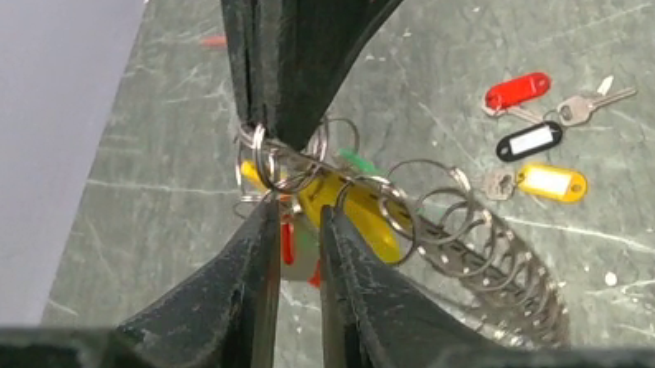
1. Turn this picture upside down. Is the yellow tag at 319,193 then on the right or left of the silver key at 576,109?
right
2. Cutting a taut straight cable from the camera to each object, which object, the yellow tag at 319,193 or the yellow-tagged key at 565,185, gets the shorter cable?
the yellow tag
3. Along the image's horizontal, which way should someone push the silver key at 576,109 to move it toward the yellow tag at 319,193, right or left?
left
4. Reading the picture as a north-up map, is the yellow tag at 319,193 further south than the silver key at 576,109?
yes
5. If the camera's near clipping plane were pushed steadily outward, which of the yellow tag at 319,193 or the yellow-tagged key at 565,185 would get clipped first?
the yellow tag
